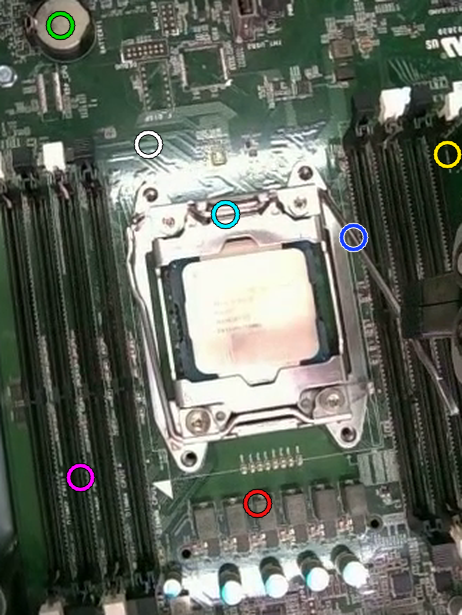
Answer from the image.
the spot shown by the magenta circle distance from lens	18 centimeters
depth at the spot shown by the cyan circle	20 centimeters
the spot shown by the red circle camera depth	18 centimeters
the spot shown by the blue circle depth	20 centimeters
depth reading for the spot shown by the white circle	20 centimeters
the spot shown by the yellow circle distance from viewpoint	20 centimeters
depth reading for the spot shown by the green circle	20 centimeters
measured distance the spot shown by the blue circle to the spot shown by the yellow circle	4 centimeters
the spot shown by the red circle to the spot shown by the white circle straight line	13 centimeters
